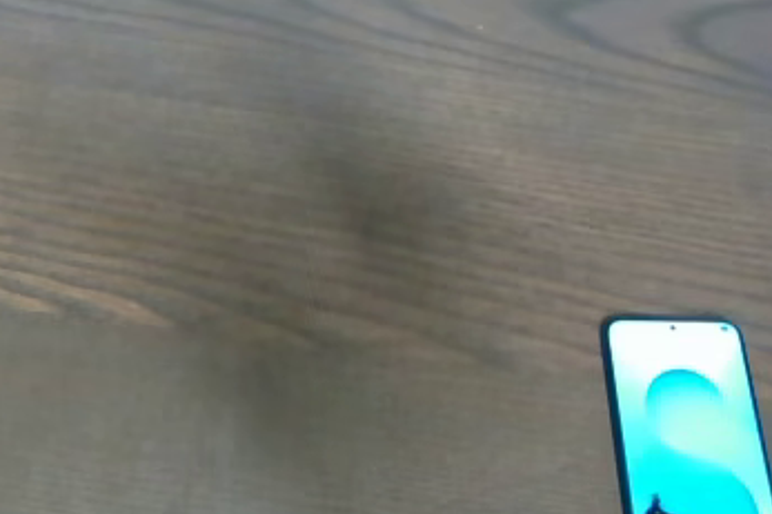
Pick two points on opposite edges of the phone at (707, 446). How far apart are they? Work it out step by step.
Physical size ~ 7.8 cm
Edge pixels: (617, 464), (762, 436)
Size in pixels = sqrt((762 - 617)**2 + (464 - 436)**2) = 148 px
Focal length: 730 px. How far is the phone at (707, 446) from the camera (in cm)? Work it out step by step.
Depth = focal length * physical size / size in pixels = 730 * 7.8 / 148 = 38.5 cm
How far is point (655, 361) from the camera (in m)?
0.379
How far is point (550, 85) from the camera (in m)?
0.452
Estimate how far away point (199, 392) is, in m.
0.369
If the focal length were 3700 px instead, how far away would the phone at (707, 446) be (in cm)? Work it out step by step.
Depth = focal length * physical size / size in pixels = 3700 * 7.8 / 148 = 195.0 cm
